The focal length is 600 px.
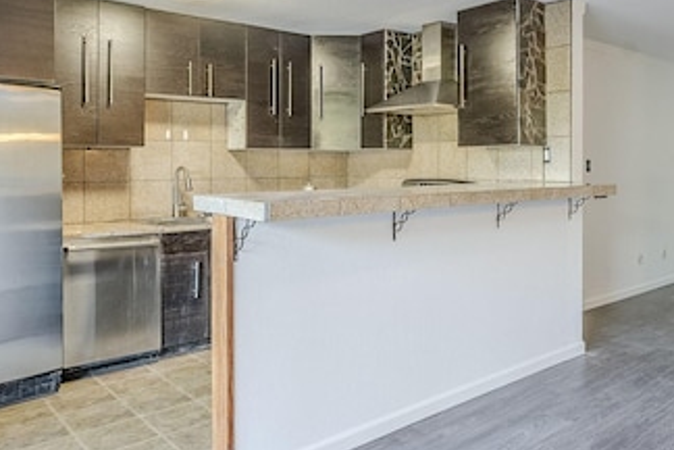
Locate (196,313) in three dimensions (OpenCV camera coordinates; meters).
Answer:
(-0.99, 0.63, 4.62)

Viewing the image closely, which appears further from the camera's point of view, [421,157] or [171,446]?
[421,157]

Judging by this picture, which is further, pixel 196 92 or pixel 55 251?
pixel 196 92

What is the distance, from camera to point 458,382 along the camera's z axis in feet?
11.3

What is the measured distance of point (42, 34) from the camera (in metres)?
3.77

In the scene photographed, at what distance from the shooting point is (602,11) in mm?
4176

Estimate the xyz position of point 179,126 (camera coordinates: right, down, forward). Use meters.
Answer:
(-1.25, -0.83, 5.08)

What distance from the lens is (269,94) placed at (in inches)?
199

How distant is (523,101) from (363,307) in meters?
1.92

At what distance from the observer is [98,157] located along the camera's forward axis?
472cm

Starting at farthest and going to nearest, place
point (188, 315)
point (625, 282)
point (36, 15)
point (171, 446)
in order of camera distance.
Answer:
point (625, 282), point (188, 315), point (36, 15), point (171, 446)

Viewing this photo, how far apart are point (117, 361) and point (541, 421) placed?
2822 mm

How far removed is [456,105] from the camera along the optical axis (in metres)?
4.30

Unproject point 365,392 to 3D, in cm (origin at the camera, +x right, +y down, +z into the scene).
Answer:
(16, 82, 304)

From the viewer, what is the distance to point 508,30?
3.88 m

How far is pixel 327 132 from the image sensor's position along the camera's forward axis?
5257 mm

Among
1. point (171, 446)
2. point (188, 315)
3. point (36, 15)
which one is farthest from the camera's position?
point (188, 315)

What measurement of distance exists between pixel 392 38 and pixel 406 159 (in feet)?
3.75

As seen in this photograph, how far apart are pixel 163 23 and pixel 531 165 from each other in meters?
2.89

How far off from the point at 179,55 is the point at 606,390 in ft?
12.3

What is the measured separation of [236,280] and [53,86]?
6.78 feet

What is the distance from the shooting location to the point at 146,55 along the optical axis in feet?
14.6

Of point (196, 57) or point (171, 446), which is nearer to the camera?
point (171, 446)
